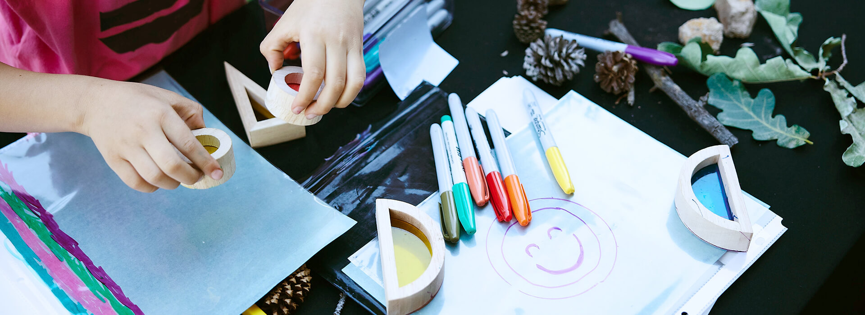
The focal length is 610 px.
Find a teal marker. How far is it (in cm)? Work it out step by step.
Pixel: (458, 178)
Edge pixels: (444, 115), (471, 233)
Span in pixels = √((471 − 444)² + (233 − 115)²) = 121 px
True span ≈ 10.7 cm
Distance from the camera = focal length × true span ÷ span in pixels = 610 × 10.7 ÷ 121 = 53.9 cm
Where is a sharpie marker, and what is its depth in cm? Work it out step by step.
Pixel: (617, 47)
Edge pixels: (545, 32), (678, 61)
Span in pixels = √((678 − 545)² + (61 − 32)²) = 136 px
True span ≈ 14.9 cm
Distance from the camera = focal length × true span ÷ span in pixels = 610 × 14.9 ÷ 136 = 66.8 cm
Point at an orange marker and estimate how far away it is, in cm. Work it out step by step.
Pixel: (508, 172)
Edge pixels: (489, 110), (526, 224)
Span in pixels = √((526 − 489)² + (224 − 110)²) = 120 px
True span ≈ 10.8 cm
Distance from the camera = focal length × true span ÷ span in pixels = 610 × 10.8 ÷ 120 = 54.9 cm
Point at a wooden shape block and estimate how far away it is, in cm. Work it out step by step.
Pixel: (704, 215)
Edge pixels: (698, 151), (729, 249)
Span in pixels = √((729 − 698)² + (249 − 151)²) = 103 px
True span ≈ 8.7 cm
Distance from the camera = focal length × true span ÷ span in pixels = 610 × 8.7 ÷ 103 = 51.5 cm
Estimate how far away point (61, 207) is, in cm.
54.6
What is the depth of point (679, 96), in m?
0.64
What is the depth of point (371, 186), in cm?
56.8
